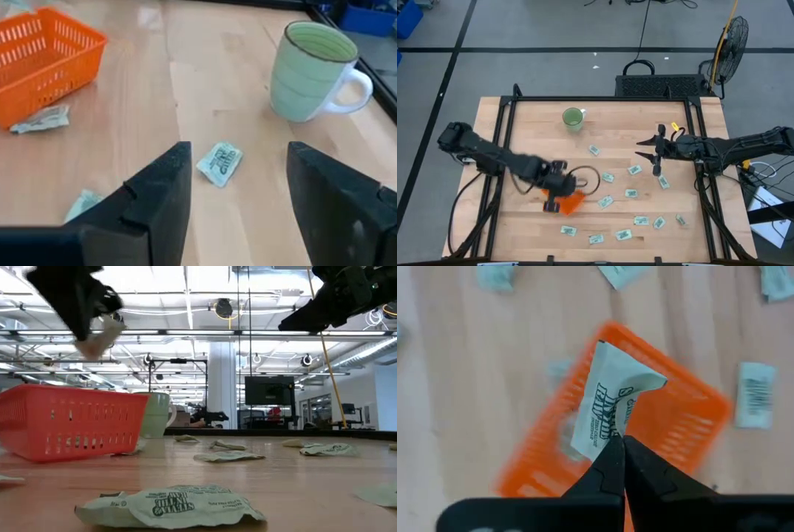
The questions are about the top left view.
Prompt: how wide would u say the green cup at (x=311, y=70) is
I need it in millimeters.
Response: 99

